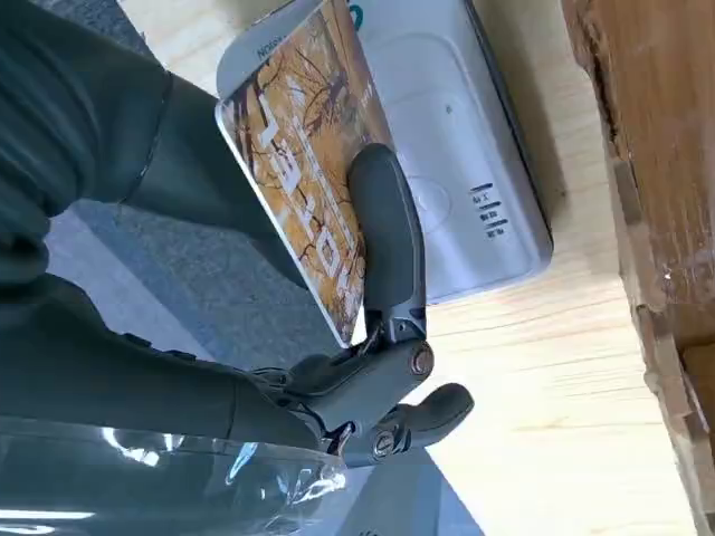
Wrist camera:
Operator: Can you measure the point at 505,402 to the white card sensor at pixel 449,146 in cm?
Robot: 19 cm.
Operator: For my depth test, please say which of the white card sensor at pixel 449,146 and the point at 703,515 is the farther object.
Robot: The white card sensor at pixel 449,146.
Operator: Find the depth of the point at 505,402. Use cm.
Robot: 29 cm.
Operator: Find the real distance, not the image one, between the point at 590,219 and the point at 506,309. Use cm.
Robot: 6 cm.
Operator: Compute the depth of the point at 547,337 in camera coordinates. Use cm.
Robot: 25 cm.
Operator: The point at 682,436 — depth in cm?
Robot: 11 cm.
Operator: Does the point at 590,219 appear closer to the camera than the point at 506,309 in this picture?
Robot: Yep.
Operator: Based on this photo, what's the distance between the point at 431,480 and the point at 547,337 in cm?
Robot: 125 cm.
